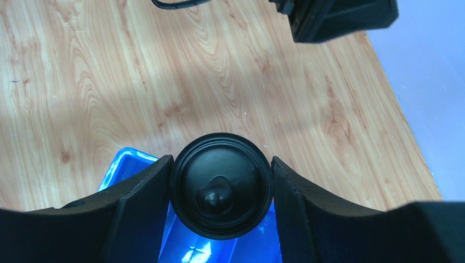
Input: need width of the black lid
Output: 58 mm
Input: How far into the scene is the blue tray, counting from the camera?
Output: 340 mm
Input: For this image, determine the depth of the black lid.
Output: 125 mm
